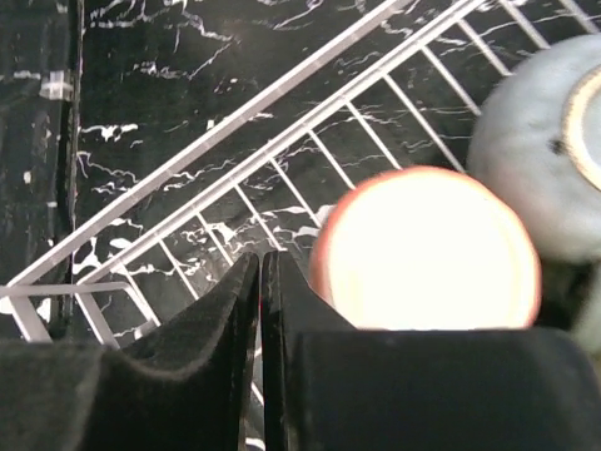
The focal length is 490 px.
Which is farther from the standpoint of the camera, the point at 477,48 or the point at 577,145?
the point at 477,48

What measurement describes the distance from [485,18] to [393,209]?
0.689ft

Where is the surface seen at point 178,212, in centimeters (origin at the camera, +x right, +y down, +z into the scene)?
(-6.7, -0.7, 26.8)

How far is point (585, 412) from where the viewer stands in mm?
31

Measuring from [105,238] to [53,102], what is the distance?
110 mm

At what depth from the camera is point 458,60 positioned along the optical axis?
0.317 metres

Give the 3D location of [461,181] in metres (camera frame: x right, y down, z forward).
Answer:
(0.058, -0.016, 0.178)

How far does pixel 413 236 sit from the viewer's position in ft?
0.576

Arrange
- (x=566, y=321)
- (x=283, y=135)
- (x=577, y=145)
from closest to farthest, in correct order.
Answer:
(x=577, y=145) < (x=566, y=321) < (x=283, y=135)

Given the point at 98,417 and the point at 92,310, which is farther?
the point at 92,310

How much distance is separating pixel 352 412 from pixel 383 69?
0.855 feet

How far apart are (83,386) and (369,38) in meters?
0.324

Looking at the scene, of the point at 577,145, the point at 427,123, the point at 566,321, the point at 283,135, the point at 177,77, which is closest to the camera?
the point at 577,145

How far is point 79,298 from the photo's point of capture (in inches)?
10.60

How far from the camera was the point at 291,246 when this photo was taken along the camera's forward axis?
31.6 centimetres

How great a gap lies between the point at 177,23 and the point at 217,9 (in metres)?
0.030

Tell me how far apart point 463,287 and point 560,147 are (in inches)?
2.45

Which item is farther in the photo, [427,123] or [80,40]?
[80,40]

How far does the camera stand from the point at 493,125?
0.199 meters

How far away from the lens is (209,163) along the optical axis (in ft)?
1.075

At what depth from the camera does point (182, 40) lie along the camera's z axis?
0.338 m

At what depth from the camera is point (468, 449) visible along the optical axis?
1.16 inches

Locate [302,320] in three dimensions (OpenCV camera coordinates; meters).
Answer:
(0.000, 0.017, 0.090)
